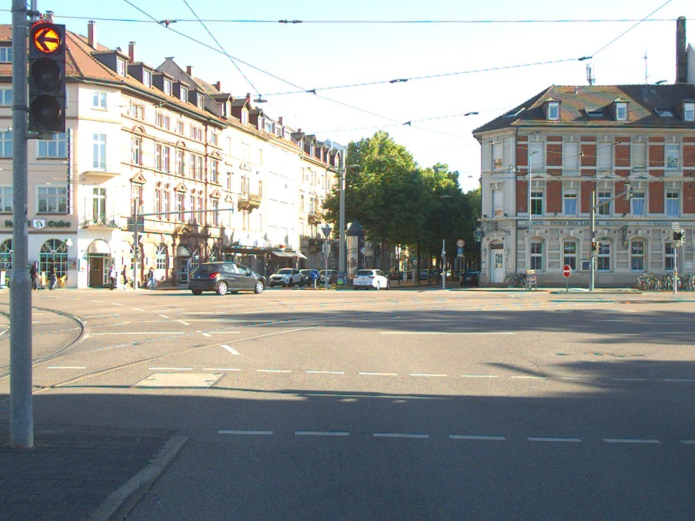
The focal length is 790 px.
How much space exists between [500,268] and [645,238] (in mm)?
10716

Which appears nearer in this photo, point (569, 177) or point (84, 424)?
point (84, 424)

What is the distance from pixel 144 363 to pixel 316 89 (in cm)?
1020

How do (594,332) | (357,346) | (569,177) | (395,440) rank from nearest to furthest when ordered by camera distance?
(395,440), (357,346), (594,332), (569,177)

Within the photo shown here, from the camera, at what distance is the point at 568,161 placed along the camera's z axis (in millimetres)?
58129

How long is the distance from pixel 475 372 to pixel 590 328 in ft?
27.0

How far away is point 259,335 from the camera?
52.2ft

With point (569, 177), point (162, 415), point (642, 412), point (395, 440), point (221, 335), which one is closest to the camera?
point (395, 440)

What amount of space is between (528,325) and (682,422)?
443 inches

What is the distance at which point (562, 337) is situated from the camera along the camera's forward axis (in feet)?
52.6

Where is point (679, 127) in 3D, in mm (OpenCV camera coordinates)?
(24038, -9200, 57461)

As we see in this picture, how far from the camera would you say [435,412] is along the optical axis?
8002 mm

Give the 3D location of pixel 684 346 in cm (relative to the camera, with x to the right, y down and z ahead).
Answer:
(627, 153, 1474)

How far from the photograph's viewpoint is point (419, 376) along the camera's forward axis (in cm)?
1062

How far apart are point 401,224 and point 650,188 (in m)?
23.8

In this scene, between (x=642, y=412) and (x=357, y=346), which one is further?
(x=357, y=346)

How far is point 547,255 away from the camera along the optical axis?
190 ft

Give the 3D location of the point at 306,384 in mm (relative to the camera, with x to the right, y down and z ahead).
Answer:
(-487, 1423, 9530)

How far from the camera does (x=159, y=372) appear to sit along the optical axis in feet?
34.2

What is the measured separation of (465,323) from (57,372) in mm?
11307

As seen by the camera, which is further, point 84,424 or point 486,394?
point 486,394

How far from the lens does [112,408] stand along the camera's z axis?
782 cm

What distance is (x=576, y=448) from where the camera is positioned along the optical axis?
6.76 meters
